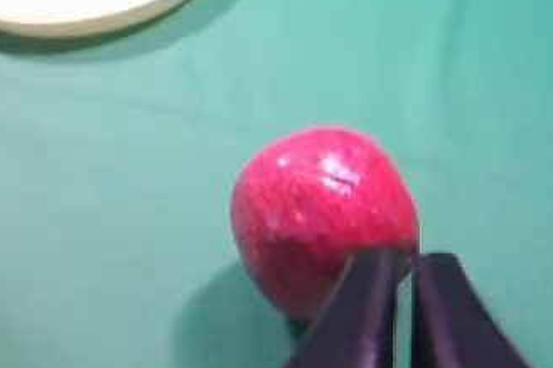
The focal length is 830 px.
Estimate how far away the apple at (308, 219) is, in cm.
33.3
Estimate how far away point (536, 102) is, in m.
0.466
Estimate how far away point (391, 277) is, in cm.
10.9
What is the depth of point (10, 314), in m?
0.372
